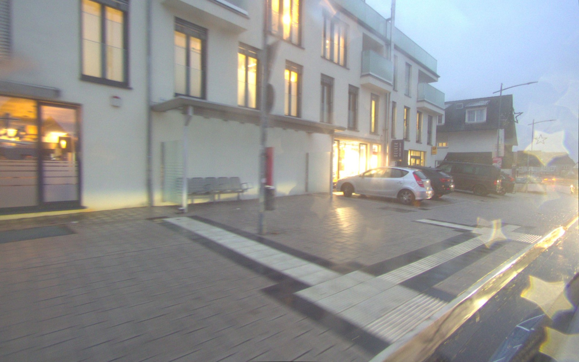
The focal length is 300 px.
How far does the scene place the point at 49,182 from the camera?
7561 mm

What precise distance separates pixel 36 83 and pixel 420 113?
2454cm

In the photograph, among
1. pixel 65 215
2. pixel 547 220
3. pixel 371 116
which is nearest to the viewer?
pixel 65 215

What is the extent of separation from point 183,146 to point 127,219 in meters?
3.46

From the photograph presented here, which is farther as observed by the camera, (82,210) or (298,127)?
(298,127)

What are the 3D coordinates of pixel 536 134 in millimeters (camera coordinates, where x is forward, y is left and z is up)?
(37651, -31523, 5167)

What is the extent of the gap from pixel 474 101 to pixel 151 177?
1536 inches

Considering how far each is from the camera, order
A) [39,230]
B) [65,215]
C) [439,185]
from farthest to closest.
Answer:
[439,185]
[65,215]
[39,230]

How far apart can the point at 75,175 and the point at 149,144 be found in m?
2.02

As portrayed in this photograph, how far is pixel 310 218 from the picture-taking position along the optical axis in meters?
7.82

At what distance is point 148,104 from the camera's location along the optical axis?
349 inches

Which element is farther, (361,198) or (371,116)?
(371,116)

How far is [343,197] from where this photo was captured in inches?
510

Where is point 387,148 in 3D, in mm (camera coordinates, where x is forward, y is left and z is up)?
(19872, -6746, 1868)

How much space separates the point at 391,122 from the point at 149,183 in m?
15.5

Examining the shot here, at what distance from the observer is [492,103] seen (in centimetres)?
3561

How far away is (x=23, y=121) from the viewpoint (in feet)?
23.3

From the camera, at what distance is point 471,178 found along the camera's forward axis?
19.0 m

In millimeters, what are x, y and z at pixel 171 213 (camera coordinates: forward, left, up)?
(8001, 3062, -923)

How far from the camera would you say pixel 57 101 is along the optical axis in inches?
295

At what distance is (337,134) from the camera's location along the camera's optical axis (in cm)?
1552

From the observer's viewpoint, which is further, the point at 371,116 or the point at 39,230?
the point at 371,116

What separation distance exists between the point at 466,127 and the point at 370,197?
27216 mm
